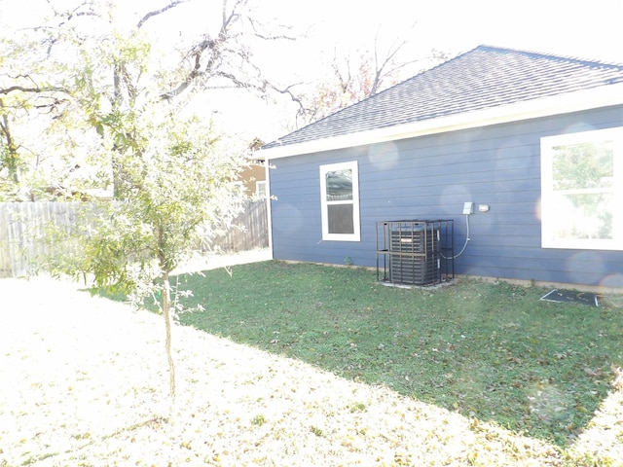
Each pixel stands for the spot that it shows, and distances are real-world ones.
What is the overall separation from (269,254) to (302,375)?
29.2 ft

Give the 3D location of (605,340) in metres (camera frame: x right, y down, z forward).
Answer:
(2.84, 1.03, 4.17)

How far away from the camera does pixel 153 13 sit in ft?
52.0

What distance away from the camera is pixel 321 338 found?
468 centimetres

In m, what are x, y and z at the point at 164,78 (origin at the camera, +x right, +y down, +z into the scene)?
(-1.05, -1.11, 3.08)

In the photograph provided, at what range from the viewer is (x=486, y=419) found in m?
2.86

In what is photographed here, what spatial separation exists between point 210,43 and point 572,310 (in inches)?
609

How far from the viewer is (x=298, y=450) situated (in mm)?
2611

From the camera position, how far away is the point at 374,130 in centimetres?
773

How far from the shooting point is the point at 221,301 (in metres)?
6.70

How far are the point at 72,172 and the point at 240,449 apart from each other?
7.00ft

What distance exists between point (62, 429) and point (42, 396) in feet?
2.28

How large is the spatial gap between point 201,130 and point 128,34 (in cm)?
78

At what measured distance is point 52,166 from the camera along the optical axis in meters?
2.96

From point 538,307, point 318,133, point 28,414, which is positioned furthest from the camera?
point 318,133

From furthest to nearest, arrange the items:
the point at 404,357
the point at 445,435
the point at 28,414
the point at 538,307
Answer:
the point at 538,307, the point at 404,357, the point at 28,414, the point at 445,435

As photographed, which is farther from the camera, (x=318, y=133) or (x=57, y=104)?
(x=57, y=104)

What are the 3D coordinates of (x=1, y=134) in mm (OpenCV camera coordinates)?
(-11858, -3779, 16516)

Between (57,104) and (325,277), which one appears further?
(57,104)

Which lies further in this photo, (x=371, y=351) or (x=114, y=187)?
(x=371, y=351)

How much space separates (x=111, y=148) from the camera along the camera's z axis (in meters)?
2.74

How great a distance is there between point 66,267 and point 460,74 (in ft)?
27.2

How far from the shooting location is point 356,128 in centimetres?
825
